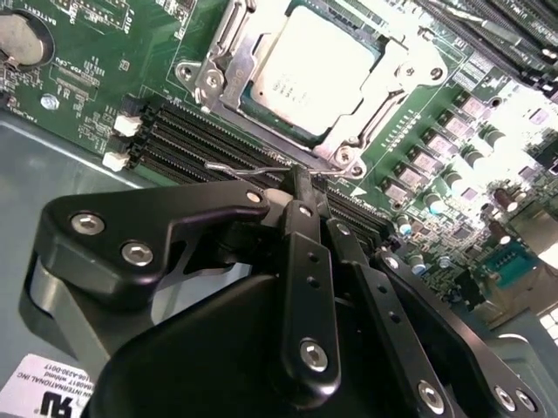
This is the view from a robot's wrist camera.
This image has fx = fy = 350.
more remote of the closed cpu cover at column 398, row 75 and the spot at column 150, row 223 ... closed cpu cover at column 398, row 75
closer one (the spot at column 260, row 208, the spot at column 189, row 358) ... spot at column 189, row 358
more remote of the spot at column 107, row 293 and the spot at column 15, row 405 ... spot at column 15, row 405
